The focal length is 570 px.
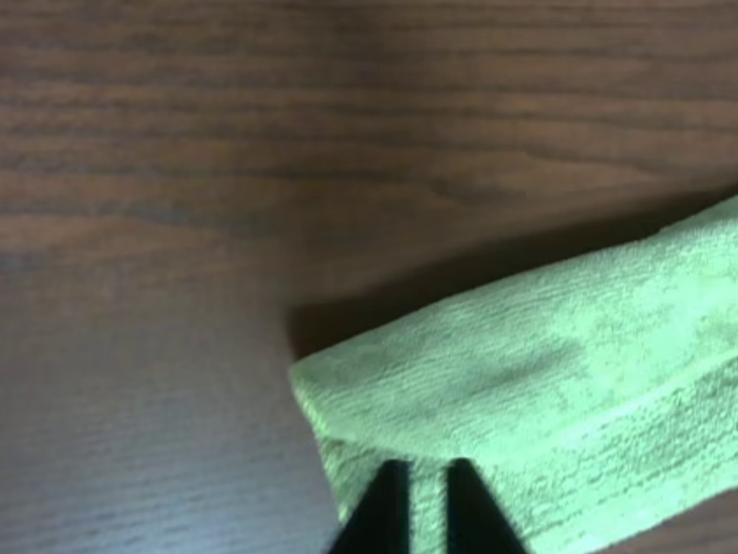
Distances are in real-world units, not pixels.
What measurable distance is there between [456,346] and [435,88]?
0.107 meters

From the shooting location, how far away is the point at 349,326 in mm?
214

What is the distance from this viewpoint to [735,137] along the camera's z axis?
0.802 feet

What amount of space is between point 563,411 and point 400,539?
0.136 metres

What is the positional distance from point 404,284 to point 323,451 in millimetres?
68

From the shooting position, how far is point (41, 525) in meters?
0.194

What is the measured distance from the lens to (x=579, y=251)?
229 mm

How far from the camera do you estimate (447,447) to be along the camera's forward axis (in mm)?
184

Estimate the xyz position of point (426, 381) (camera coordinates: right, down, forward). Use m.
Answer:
(0.019, 0.034, 0.183)

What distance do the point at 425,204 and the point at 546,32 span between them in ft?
0.308

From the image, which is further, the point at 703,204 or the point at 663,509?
the point at 703,204

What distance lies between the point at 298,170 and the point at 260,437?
0.323 ft

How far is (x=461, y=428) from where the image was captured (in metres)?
0.184

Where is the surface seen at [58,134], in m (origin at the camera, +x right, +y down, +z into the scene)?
(-0.108, -0.050, 0.208)

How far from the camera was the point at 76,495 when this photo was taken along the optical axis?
19.7 centimetres

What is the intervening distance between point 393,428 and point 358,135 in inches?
4.38

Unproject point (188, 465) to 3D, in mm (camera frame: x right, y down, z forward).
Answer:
(-62, 65, 202)

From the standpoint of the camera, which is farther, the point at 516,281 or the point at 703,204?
the point at 703,204

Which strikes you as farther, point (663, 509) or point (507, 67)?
point (507, 67)

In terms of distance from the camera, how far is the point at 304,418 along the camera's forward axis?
8.20 inches

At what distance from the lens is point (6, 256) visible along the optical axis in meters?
0.202
